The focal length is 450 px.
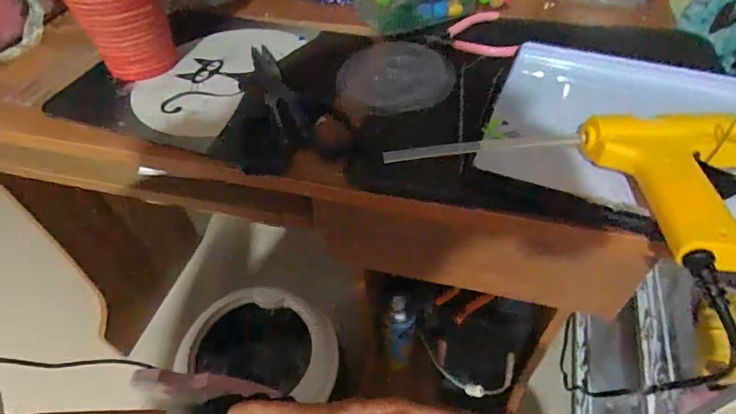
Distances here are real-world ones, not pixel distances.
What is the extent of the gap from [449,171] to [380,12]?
241 mm

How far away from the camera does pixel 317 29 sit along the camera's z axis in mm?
472

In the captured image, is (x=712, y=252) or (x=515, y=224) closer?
(x=712, y=252)

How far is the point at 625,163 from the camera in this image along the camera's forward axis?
290 millimetres

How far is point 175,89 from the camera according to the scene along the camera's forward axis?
407 mm

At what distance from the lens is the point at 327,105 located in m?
0.37

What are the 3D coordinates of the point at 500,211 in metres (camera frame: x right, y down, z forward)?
(0.091, 0.003, 0.306)

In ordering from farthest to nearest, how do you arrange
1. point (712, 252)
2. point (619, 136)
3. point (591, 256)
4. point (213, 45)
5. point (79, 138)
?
point (213, 45) > point (79, 138) > point (591, 256) > point (619, 136) > point (712, 252)

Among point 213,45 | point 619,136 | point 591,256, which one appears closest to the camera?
point 619,136

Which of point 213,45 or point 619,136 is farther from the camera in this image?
point 213,45

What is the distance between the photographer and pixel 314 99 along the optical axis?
377 mm

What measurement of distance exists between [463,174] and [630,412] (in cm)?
62.1

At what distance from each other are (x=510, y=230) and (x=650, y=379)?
1.397 ft

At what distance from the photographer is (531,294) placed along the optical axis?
0.39m

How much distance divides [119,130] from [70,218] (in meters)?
0.48

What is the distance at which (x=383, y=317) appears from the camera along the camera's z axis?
75.2 cm

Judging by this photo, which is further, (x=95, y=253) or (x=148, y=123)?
(x=95, y=253)

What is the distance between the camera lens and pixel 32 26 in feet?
1.61

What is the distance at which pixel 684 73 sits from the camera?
372 mm

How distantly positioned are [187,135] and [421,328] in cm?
50.7

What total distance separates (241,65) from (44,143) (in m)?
0.18

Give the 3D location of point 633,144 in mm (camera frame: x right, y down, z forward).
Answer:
(172, -41, 290)

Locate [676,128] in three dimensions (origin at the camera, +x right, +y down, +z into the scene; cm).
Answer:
(20.1, -5.1, 29.0)
